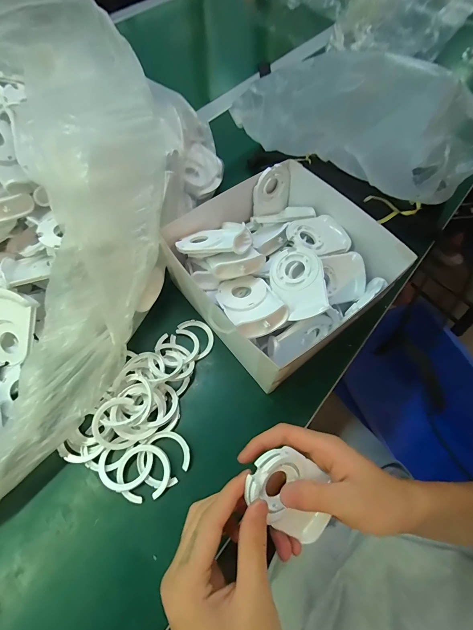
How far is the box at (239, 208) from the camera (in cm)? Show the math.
Opposite edges: (214, 333), (362, 209)
True size: about 23.0 cm
Apparent size = sqrt((362 - 214)^2 + (333 - 209)^2) = 193 px
Focal length: about 300 px
Distance = focal length * true size / apparent size = 300 * 23.0 / 193 = 35.8 cm
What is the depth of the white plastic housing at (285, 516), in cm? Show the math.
Opposite edges: (248, 474), (327, 525)
True size: about 7.4 cm
Apparent size = sqrt((327 - 248)^2 + (525 - 474)^2) = 94 px
Distance = focal length * true size / apparent size = 300 * 7.4 / 94 = 23.6 cm
